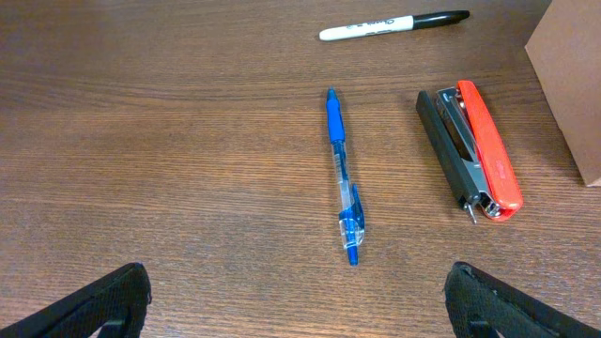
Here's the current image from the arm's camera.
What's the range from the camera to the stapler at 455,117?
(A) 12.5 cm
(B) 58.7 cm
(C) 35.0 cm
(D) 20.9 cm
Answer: D
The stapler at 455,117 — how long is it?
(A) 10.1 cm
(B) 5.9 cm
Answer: A
